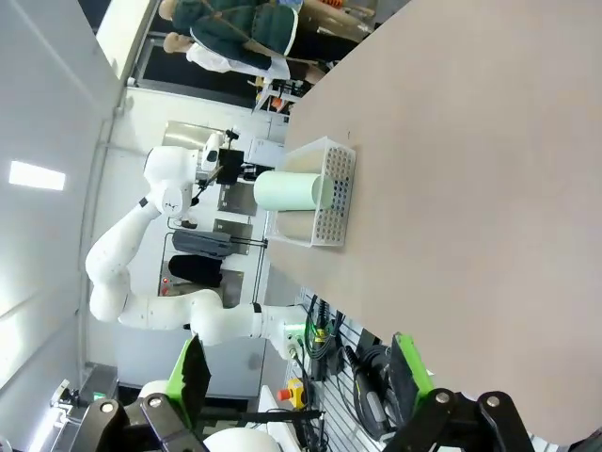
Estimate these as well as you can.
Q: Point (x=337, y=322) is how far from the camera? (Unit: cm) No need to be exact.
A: 89 cm.
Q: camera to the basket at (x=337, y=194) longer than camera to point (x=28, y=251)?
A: No.
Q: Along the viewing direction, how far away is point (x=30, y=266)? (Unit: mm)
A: 2208 mm.
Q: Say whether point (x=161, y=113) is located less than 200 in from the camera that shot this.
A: Yes.
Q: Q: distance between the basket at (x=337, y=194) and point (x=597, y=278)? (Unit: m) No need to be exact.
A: 0.48 m.
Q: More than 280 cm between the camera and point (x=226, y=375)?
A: Yes.
